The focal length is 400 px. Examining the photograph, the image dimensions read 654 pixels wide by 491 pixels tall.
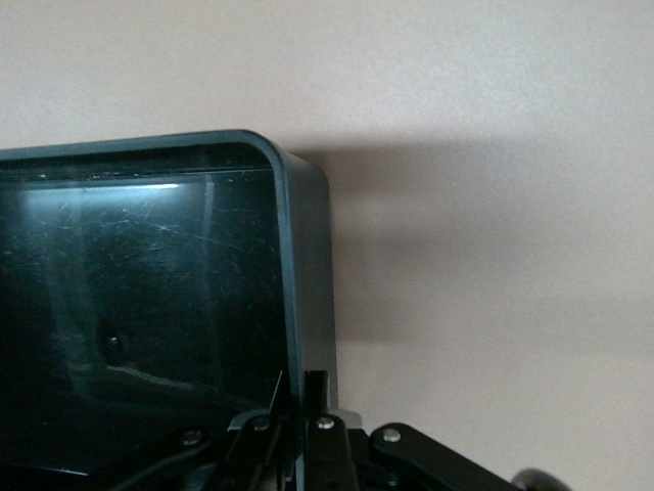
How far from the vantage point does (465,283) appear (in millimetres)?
220

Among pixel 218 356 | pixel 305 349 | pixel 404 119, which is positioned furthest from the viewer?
pixel 218 356

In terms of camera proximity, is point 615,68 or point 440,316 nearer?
point 615,68

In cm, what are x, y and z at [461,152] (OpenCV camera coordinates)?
(6.7, -4.8, 20.1)

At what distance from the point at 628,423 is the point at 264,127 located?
0.266 m

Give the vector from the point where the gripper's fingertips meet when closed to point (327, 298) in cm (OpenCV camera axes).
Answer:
(1.0, -3.3, 4.4)

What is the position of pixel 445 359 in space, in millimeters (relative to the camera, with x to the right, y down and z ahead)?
(69, 67, 235)

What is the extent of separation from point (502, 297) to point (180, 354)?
0.205 m

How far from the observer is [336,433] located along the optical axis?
0.112m

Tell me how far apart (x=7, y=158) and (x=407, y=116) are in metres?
0.171

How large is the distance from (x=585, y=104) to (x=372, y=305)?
14.8cm

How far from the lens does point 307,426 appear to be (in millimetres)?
117

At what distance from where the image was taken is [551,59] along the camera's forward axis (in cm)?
18.2

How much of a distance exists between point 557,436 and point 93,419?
1.036 ft

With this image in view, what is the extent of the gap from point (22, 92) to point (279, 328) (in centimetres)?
21.1

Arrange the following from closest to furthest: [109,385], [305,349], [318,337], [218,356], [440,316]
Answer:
[305,349] < [318,337] < [440,316] < [218,356] < [109,385]

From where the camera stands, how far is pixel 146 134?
23.1 cm

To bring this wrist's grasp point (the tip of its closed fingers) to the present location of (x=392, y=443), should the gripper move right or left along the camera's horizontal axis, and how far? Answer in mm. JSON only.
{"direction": "right", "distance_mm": 28}

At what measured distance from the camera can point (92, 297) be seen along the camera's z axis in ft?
0.874

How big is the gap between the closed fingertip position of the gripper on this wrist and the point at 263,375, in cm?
9.5

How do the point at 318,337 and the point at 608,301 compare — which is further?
the point at 608,301

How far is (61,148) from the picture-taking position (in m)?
0.137

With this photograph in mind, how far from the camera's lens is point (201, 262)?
244 millimetres

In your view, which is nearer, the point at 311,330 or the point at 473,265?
the point at 311,330

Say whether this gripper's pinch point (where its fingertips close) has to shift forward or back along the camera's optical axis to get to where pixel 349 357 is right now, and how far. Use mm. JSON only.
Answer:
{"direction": "forward", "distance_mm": 84}

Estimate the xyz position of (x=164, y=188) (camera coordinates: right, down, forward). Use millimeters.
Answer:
(-99, -35, 234)

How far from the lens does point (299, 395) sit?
13.4 cm
